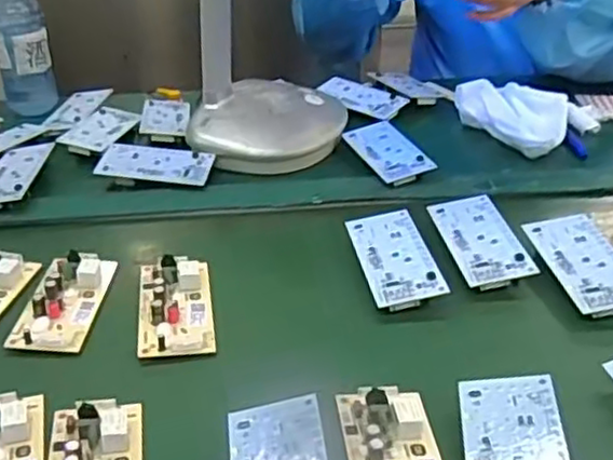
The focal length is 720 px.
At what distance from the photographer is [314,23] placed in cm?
94.9

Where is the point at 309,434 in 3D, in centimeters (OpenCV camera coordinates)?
(0.1, 11.8, 41.9)

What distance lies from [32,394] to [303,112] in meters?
0.428

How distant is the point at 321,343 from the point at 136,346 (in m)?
0.134

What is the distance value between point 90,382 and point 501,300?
0.310m

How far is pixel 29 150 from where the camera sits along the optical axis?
2.444ft

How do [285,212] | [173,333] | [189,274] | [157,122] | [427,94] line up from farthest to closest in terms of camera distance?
[427,94] → [157,122] → [285,212] → [189,274] → [173,333]

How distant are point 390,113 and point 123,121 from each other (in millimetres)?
312

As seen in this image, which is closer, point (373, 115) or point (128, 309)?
point (128, 309)

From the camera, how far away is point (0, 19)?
32.55 inches

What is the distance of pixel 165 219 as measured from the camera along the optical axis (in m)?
0.665

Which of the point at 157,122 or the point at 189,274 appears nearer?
the point at 189,274

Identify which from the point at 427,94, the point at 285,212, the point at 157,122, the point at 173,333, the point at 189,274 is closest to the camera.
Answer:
the point at 173,333

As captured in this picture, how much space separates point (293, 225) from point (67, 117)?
347 mm

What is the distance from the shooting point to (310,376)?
504 millimetres

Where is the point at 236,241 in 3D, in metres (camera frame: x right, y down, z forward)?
(-0.062, 0.010, 0.634)

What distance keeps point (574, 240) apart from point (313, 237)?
0.705 ft

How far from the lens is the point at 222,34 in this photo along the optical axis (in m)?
0.763

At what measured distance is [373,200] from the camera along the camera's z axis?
2.219 ft

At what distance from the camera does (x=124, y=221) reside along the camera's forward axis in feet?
2.201

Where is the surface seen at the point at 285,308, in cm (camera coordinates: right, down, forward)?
(-1.6, 6.0, 55.7)

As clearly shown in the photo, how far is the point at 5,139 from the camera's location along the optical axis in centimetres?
77.4

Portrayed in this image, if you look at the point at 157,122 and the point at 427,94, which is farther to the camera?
the point at 427,94
